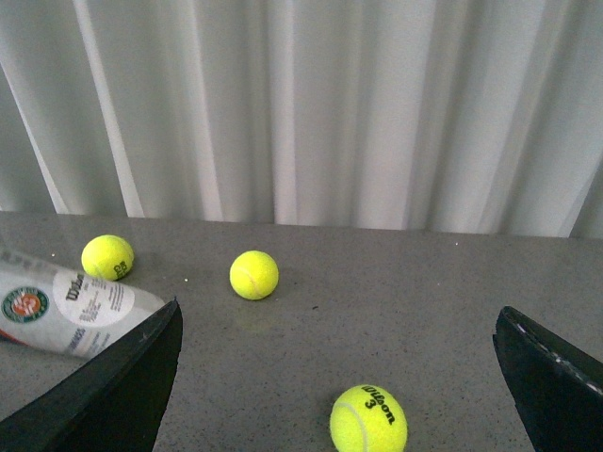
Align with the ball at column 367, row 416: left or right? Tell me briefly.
Hmm, right.
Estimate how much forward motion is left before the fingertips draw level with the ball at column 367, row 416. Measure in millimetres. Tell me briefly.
About 115 millimetres, forward only.
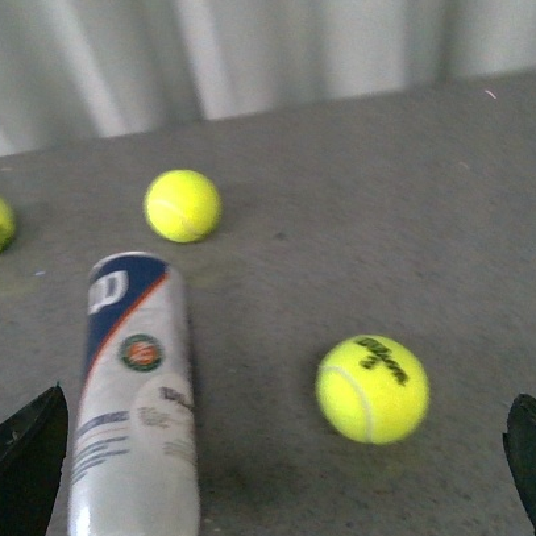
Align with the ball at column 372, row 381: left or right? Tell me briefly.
Hmm, right.
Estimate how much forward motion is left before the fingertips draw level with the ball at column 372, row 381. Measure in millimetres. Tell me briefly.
About 160 millimetres, forward only.
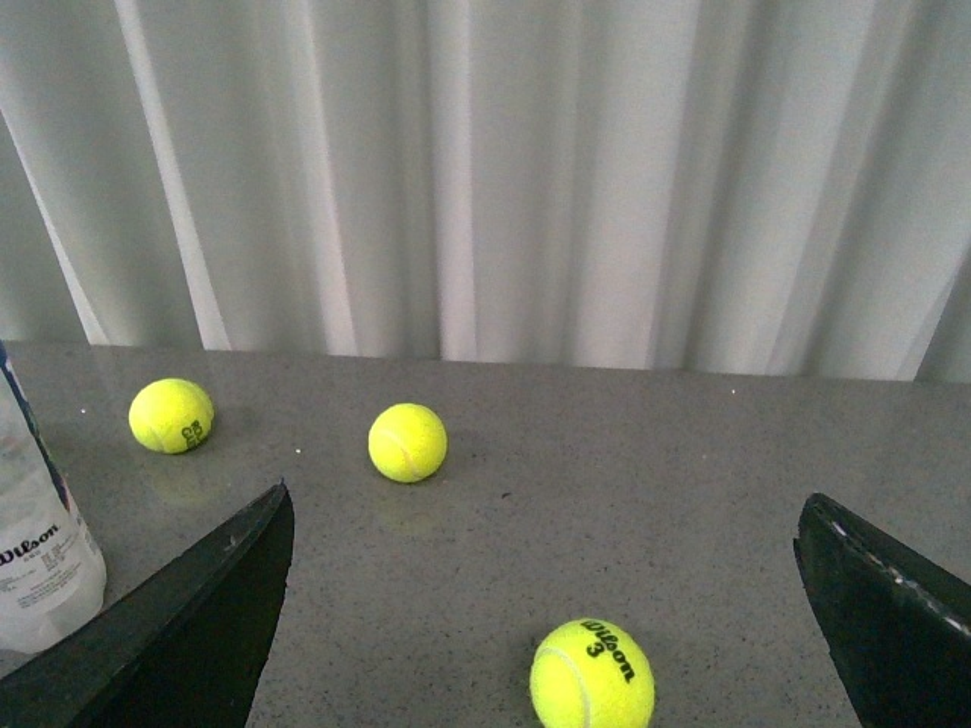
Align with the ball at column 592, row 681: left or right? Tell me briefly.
Hmm, right.
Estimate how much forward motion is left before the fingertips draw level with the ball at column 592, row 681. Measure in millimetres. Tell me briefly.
About 110 millimetres, forward only.
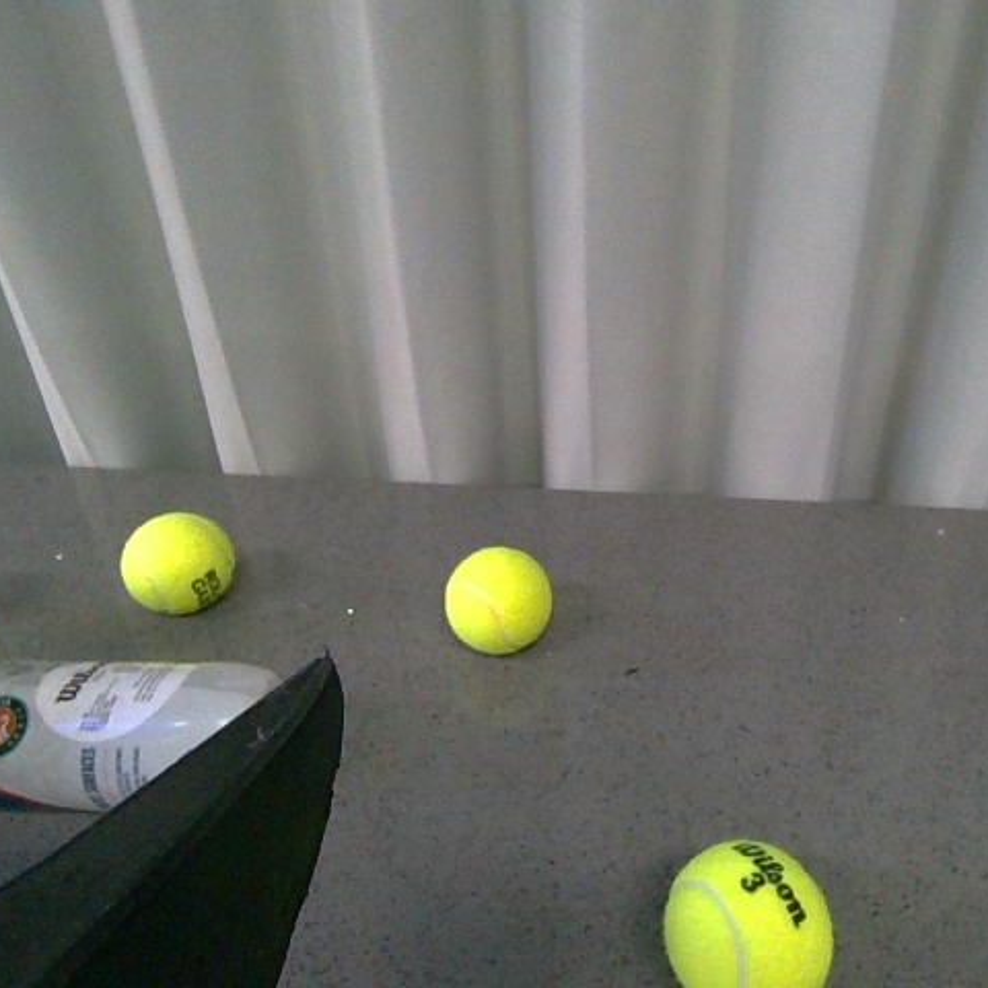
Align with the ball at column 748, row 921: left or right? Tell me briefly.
Hmm, right.
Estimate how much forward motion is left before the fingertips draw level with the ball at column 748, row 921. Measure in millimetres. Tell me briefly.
About 111 millimetres, forward only.
